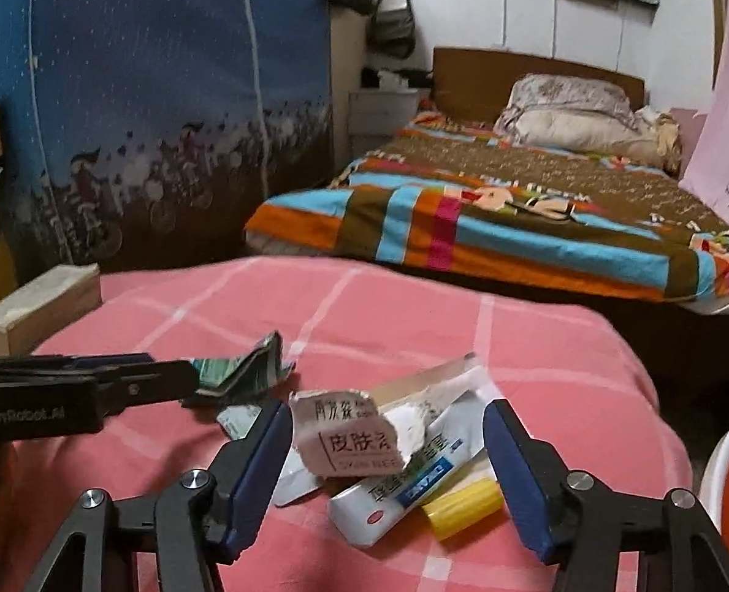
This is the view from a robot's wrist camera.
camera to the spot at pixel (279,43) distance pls Around 118.6 centimeters.
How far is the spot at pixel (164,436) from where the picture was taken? About 16.1 centimeters.
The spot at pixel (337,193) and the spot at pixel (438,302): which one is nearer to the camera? The spot at pixel (438,302) is the nearer one.
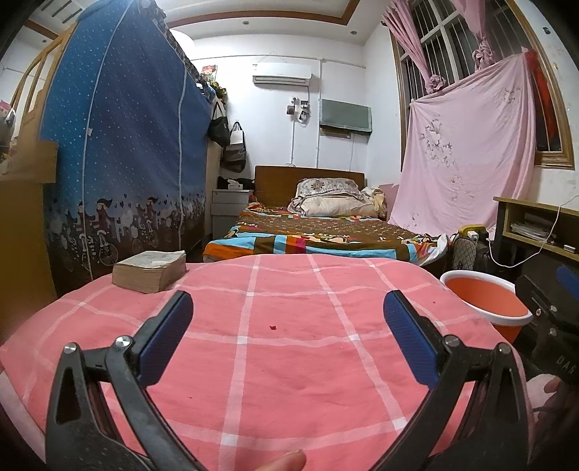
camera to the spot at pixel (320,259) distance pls Around 43.4 centimeters.
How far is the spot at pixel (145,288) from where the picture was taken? About 25.6 centimeters.
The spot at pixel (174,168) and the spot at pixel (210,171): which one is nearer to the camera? The spot at pixel (174,168) is the nearer one.
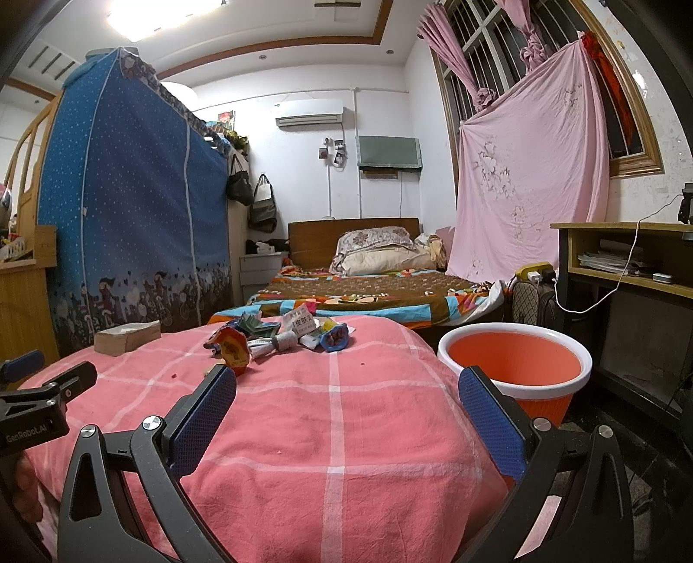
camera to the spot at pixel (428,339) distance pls Around 88.6 centimeters.
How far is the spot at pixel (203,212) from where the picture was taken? About 150.9 centimeters.
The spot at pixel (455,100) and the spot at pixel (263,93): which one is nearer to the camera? The spot at pixel (455,100) is the nearer one.
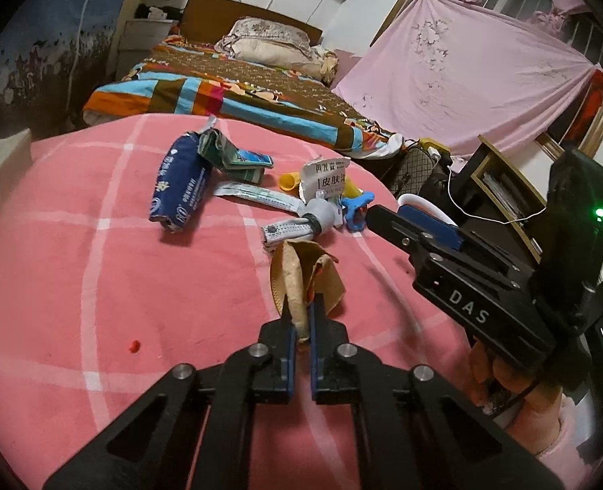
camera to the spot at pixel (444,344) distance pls Around 17.2 centimeters.
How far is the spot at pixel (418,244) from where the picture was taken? About 12.1 centimeters.
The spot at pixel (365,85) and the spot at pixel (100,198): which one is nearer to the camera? The spot at pixel (100,198) is the nearer one.
